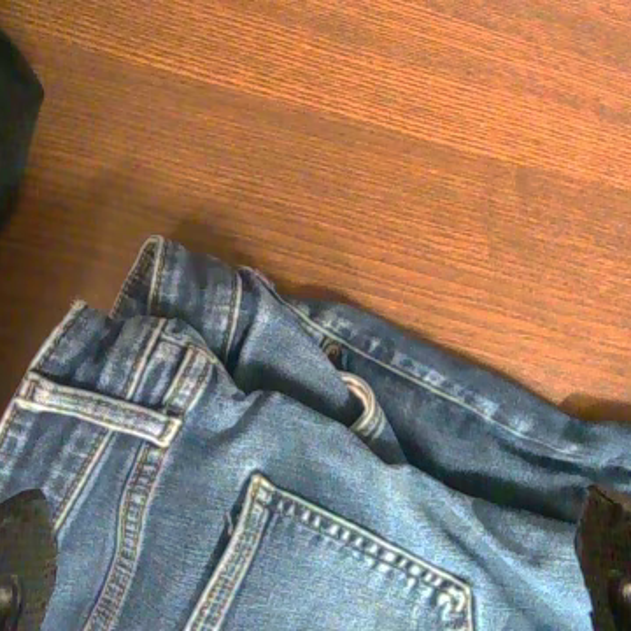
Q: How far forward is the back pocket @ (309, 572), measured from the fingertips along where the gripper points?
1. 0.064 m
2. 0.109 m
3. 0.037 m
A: 2.
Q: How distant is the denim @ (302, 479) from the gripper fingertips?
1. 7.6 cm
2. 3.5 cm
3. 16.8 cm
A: 3.
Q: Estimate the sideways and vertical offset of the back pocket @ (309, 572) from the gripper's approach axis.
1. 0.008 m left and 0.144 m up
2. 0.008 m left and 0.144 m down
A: 2.
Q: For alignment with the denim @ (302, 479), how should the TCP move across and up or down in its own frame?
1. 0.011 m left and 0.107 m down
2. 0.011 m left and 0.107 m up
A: 1.
